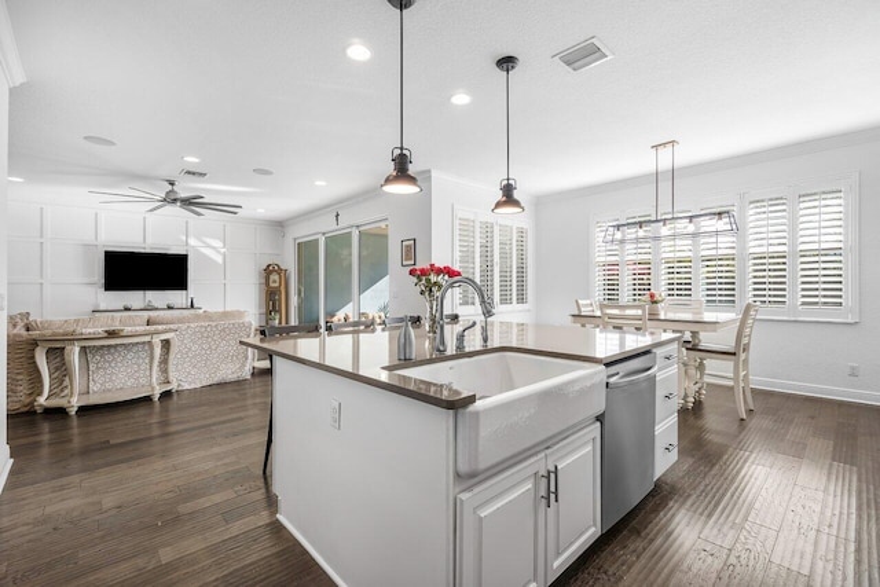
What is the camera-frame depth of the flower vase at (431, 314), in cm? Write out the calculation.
Edge pixels: (432, 294), (428, 334)
True size across the line of sight ≈ 23.0 cm
Size in pixels = √((432 - 428)² + (334 - 294)²) = 40 px
Focal length ≈ 410 px
Depth = focal length · true size / size in pixels = 410 · 23.0 / 40 = 235.8 cm
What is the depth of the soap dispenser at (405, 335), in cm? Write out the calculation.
Edge pixels: (406, 315), (405, 361)
True size across the line of sight ≈ 19.2 cm
Size in pixels = √((406 - 405)² + (361 - 315)²) = 46 px
Depth = focal length · true size / size in pixels = 410 · 19.2 / 46 = 171.1 cm
